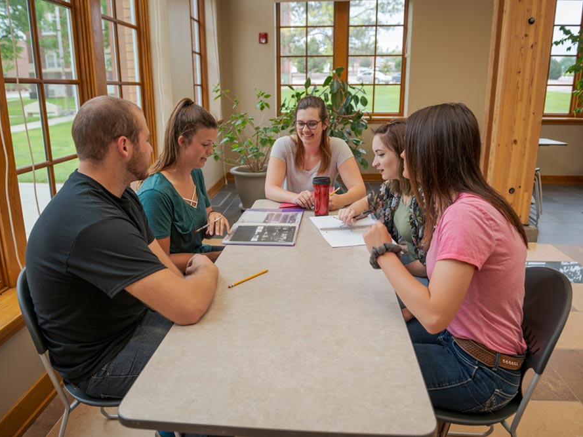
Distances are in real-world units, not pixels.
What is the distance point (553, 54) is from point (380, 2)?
2320 mm

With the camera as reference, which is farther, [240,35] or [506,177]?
[240,35]

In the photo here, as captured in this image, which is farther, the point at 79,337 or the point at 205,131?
the point at 205,131

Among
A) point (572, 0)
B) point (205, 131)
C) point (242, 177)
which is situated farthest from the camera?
point (572, 0)

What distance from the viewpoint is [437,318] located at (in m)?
1.14

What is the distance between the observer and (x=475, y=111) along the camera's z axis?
6303 mm

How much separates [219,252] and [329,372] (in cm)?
128

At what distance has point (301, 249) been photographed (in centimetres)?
173

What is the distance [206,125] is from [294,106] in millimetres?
3534

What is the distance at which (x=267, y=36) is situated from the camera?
617cm

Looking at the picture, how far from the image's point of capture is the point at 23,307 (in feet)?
4.22

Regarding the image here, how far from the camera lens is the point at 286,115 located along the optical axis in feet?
16.1

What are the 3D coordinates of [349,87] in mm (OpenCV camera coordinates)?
(682, -1534, 5639)

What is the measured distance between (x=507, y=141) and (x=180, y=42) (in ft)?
9.50

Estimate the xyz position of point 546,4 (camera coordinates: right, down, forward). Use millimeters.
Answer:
(1825, -1530, 3476)

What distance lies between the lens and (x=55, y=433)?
5.88 ft

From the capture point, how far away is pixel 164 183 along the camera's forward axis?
1.90 m

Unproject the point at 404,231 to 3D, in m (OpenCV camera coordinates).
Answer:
(0.46, 0.05, 1.98)

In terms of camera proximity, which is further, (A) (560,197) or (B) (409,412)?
(A) (560,197)

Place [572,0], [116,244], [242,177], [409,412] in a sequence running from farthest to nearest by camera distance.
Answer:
[572,0], [242,177], [116,244], [409,412]

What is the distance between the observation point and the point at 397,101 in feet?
21.4

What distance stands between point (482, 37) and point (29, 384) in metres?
6.18

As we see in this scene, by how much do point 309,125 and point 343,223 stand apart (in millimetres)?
799
